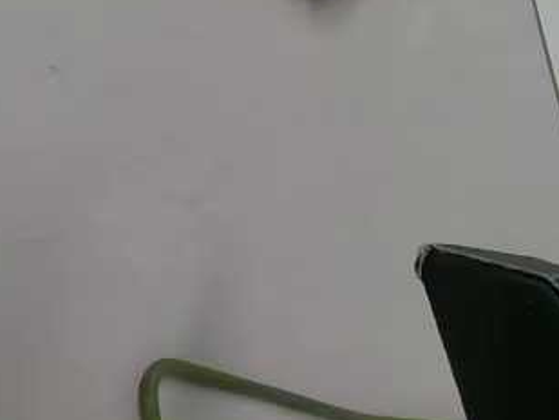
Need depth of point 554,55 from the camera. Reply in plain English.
Depth: 34.2 cm.
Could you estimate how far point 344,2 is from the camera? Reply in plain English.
Looks like 25.1 cm.
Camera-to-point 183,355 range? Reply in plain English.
Maybe 17.7 cm.
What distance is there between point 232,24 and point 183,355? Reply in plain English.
Close to 9.8 cm.
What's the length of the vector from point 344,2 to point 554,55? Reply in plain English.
Looks like 13.4 cm.
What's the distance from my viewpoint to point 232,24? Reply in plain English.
About 21.2 cm.
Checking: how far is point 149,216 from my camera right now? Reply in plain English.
The depth is 18.0 cm.
